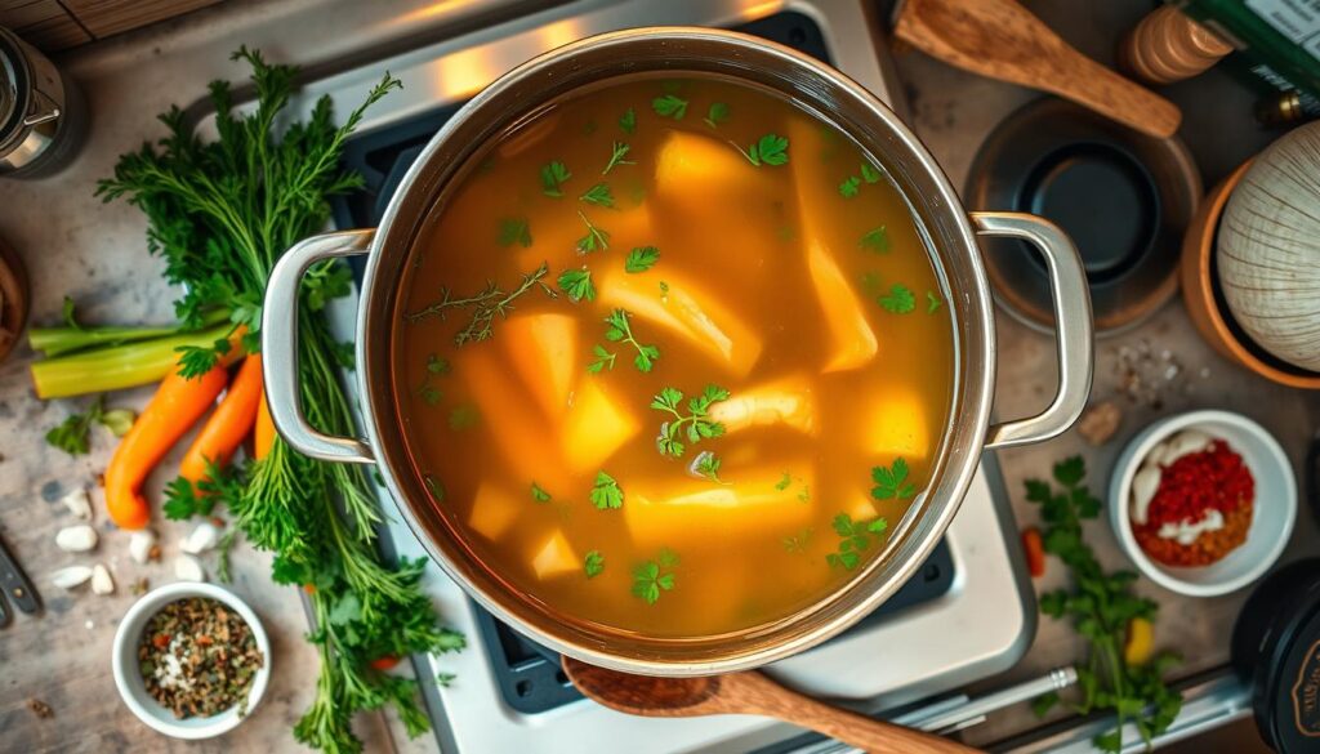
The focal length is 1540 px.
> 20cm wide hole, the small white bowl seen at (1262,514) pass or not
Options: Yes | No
Yes
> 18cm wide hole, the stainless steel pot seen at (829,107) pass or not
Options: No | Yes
No
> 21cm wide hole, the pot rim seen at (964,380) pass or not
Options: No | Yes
No
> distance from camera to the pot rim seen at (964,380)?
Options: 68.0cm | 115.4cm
68.0cm
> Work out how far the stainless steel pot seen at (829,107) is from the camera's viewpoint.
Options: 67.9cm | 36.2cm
67.9cm
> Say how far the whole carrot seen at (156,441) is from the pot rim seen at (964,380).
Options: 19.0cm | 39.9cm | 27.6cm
39.9cm
